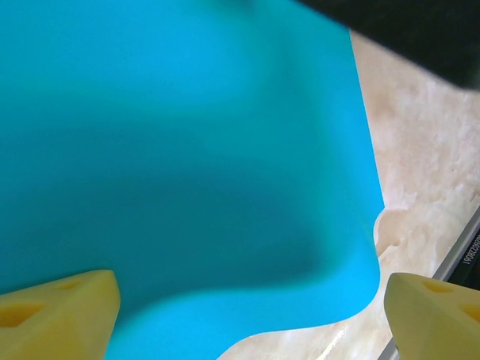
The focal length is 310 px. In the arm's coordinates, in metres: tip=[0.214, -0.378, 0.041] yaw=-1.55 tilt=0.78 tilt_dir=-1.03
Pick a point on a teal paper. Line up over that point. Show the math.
Teal paper: at (186, 146)
Going straight down, the gripper lands at: (205, 261)
Gap right in the picture ≈ -0.006 m
Gap up in the picture ≈ 0.041 m
Picture right, in the arm's axes = (cos(yaw), sin(yaw)) = (cos(-1.55), sin(-1.55)) = (0.021, -1.000)
Picture up, in the arm's axes = (-sin(yaw), cos(yaw)) = (1.000, 0.021)
Move = gap right × picture right + gap up × picture up = -0.006 × (0.021, -1.000) + 0.041 × (1.000, 0.021) = (0.041, 0.007) m
Target = tip + move = (0.214, -0.378) + (0.041, 0.007) = (0.255, -0.371) m
Length of the move = √(0.041² + 0.007²) = 0.042 m
Already lined up (within 0.02 m)? 0.042 ≥ 0.02, so no
